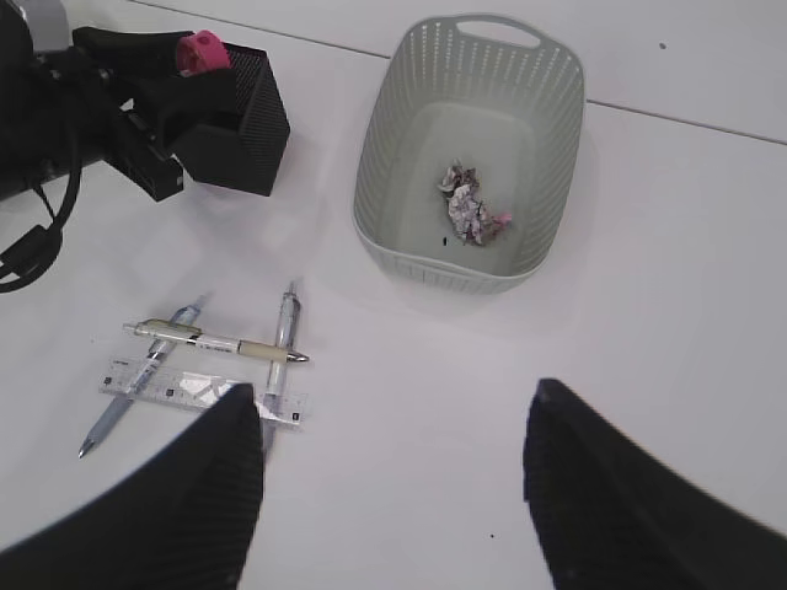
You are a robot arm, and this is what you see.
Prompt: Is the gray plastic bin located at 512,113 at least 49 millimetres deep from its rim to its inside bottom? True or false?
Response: True.

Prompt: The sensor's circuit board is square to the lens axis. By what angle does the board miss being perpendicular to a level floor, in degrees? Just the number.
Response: 74

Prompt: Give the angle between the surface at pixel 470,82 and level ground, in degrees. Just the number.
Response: 80

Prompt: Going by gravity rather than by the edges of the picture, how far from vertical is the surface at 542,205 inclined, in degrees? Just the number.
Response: 11

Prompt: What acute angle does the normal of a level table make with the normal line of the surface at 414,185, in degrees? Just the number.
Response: 0

